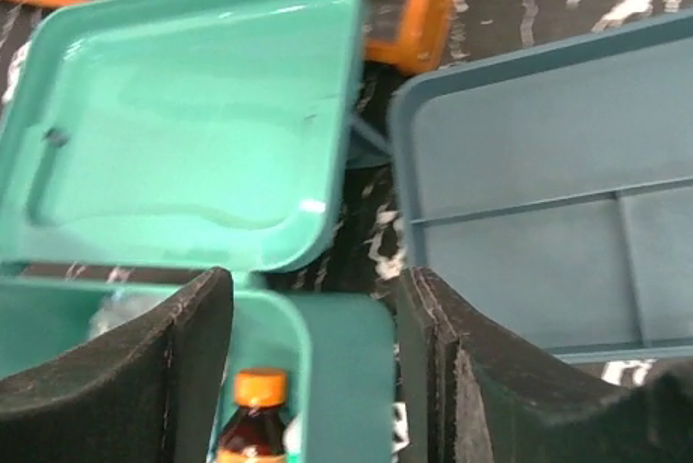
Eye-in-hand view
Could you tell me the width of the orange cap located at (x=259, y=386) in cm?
2.8cm.
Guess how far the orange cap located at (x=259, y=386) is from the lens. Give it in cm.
32.9cm.
